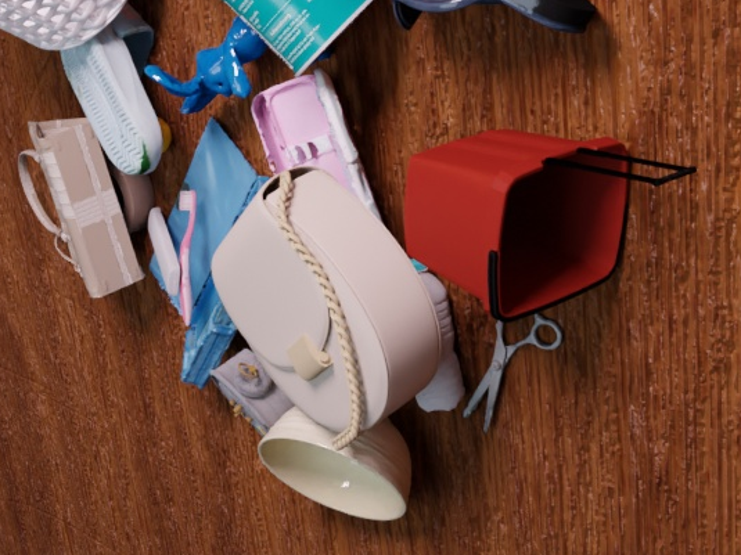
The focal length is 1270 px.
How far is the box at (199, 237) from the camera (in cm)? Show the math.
Opposite edges: (227, 133), (180, 378)
Real span ≈ 25.1 cm
Apparent span = √((227 - 180)² + (378 - 133)²) = 249 px
Distance = focal length · real span / apparent span = 1270 · 25.1 / 249 = 128.0 cm
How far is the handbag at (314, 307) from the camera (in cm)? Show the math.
Opposite edges: (253, 200), (407, 402)
Real span ≈ 21.3 cm
Apparent span = √((407 - 253)² + (402 - 200)²) = 254 px
Distance = focal length · real span / apparent span = 1270 · 21.3 / 254 = 106.5 cm
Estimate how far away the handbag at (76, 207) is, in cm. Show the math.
Opposite edges: (46, 120), (104, 296)
Real span ≈ 19.9 cm
Apparent span = √((104 - 46)² + (296 - 120)²) = 185 px
Distance = focal length · real span / apparent span = 1270 · 19.9 / 185 = 136.6 cm
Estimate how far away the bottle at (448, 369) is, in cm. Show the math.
Opposite edges: (424, 264), (429, 411)
Real span ≈ 13.0 cm
Apparent span = √((429 - 424)² + (411 - 264)²) = 147 px
Distance = focal length · real span / apparent span = 1270 · 13.0 / 147 = 112.3 cm
